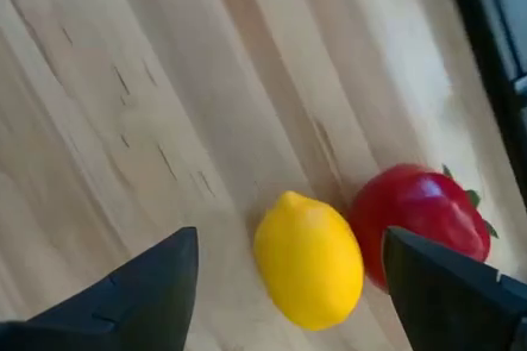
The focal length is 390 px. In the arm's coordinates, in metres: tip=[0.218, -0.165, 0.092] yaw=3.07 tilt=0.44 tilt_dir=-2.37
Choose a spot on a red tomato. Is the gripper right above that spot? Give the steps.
Red tomato: at (411, 199)
Where the gripper would land: (222, 204)
Gap right in the picture ~ 0.087 m
Gap up in the picture ~ 0.005 m
Picture right, in the arm's axes = (cos(yaw), sin(yaw)) = (cos(3.07), sin(3.07)) = (-0.997, 0.072)
Picture up, in the arm's axes = (-sin(yaw), cos(yaw)) = (-0.072, -0.997)
Move = gap right * picture right + gap up * picture up = 0.087 * (-0.997, 0.072) + 0.005 * (-0.072, -0.997) = (-0.087, 0.001) m
Target = tip + move = (0.218, -0.165) + (-0.087, 0.001) = (0.131, -0.164) m
Length of the move = sqrt((-0.087)**2 + 0.001**2) = 0.087 m
Lined up (within 0.02 m)? 0.087 >= 0.02, so no
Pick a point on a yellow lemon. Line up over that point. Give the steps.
Yellow lemon: at (307, 254)
Where the gripper would land: (222, 204)
Gap right in the picture ~ 0.031 m
Gap up in the picture ~ -0.020 m
Picture right, in the arm's axes = (cos(yaw), sin(yaw)) = (cos(3.07), sin(3.07)) = (-0.997, 0.072)
Picture up, in the arm's axes = (-sin(yaw), cos(yaw)) = (-0.072, -0.997)
Move = gap right * picture right + gap up * picture up = 0.031 * (-0.997, 0.072) + (-0.020) * (-0.072, -0.997) = (-0.029, 0.022) m
Target = tip + move = (0.218, -0.165) + (-0.029, 0.022) = (0.189, -0.143) m
Length of the move = sqrt((-0.029)**2 + 0.022**2) = 0.036 m
Already lined up (within 0.02 m)? 0.036 >= 0.02, so no
